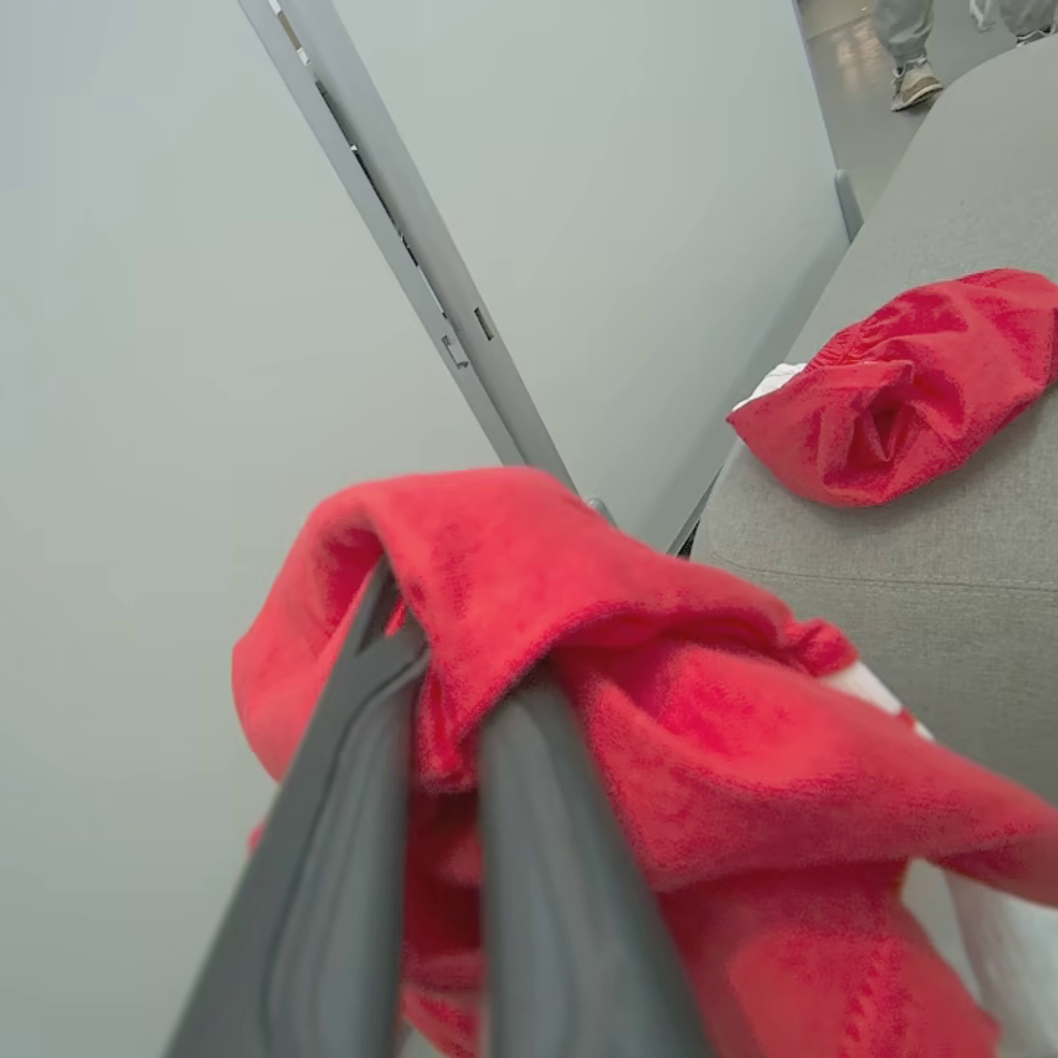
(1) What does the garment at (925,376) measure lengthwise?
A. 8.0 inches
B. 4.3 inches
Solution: A.
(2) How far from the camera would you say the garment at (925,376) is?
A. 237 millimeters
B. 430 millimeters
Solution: B.
